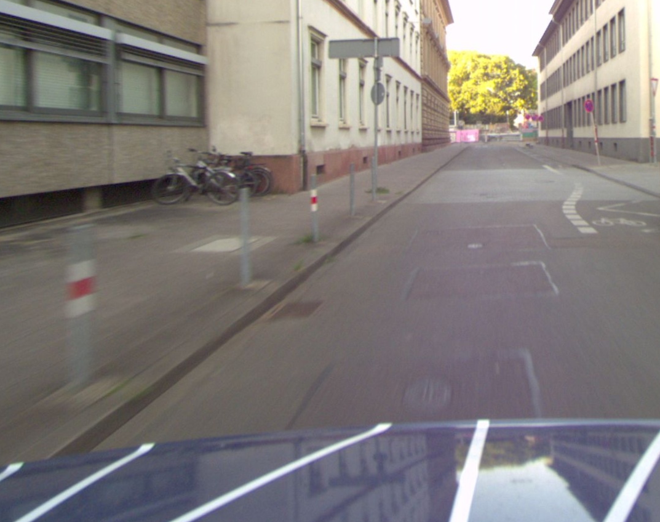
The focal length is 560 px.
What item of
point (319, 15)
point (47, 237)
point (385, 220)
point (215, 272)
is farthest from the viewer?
point (319, 15)

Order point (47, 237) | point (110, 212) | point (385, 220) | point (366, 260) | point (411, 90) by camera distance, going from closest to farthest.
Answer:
point (366, 260)
point (47, 237)
point (385, 220)
point (110, 212)
point (411, 90)

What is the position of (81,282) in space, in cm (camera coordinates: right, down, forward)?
(-255, 14, 726)

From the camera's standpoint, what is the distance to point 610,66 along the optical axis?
25.9 m

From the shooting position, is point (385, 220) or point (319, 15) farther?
point (319, 15)

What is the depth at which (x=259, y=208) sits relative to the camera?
12761 mm

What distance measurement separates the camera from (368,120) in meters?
22.4

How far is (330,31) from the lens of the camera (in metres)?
16.9

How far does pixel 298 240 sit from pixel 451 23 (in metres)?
67.1

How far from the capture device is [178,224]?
36.3ft

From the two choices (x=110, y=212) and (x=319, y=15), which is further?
(x=319, y=15)

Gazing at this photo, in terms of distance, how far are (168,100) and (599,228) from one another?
418 inches

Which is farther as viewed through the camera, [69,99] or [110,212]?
[69,99]

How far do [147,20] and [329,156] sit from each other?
667cm

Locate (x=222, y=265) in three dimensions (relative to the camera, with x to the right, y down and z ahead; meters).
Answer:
(-1.22, -0.01, 7.82)

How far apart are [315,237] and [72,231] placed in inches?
179

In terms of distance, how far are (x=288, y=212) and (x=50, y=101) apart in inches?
870

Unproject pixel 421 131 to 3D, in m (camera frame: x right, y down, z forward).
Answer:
(6.44, -9.03, 38.93)

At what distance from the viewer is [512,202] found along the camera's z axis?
1276 centimetres

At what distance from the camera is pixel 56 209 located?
10848 mm

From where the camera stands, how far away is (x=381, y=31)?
80.6 feet

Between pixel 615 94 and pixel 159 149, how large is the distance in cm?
2309

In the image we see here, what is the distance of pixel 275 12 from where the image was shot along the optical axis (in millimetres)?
13490
